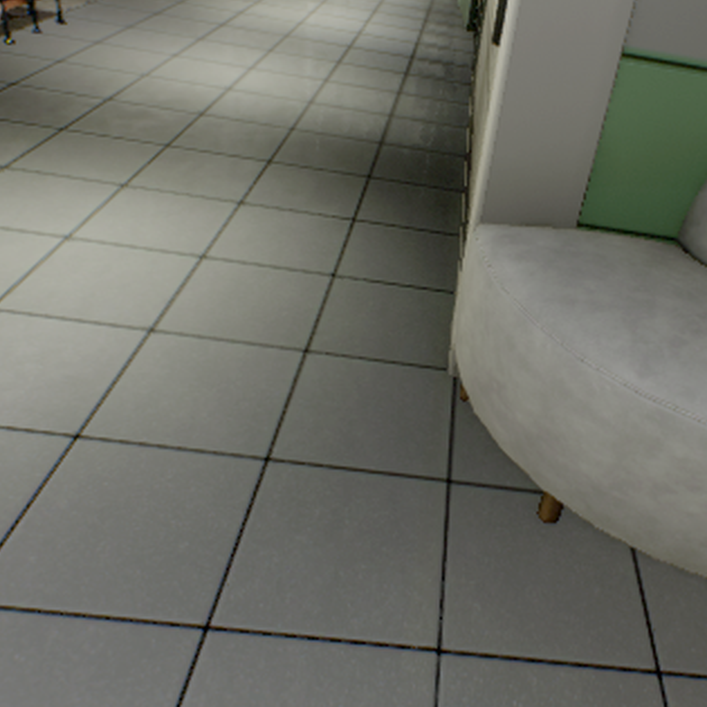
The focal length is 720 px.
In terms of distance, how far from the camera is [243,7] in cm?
631

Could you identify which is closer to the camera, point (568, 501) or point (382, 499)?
point (568, 501)

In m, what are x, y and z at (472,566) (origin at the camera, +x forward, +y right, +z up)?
(1.80, 0.31, -0.52)

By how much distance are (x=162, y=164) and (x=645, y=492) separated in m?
2.79

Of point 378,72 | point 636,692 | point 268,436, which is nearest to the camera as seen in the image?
point 636,692

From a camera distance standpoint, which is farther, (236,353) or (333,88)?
(333,88)

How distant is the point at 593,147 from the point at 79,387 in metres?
1.62

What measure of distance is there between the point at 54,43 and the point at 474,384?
4.22m

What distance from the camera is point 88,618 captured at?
5.56ft

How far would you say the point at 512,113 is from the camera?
1842 millimetres

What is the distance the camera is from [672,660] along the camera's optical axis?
1.61 m

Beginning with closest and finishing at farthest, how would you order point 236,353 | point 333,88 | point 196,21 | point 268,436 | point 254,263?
point 268,436 < point 236,353 < point 254,263 < point 333,88 < point 196,21

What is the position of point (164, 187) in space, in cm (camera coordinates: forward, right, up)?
(336, -80, 75)

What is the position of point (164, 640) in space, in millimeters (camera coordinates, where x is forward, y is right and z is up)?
(1654, -369, -588)

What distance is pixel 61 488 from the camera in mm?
1973

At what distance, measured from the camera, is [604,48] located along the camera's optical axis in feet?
5.57

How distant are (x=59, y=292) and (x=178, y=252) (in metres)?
0.45

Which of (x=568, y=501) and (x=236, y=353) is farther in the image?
(x=236, y=353)

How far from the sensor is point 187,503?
6.37ft

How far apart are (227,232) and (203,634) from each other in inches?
70.7

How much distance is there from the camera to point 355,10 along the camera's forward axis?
6799mm

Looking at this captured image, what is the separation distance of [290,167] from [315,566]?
237 cm

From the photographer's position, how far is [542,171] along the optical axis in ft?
6.31
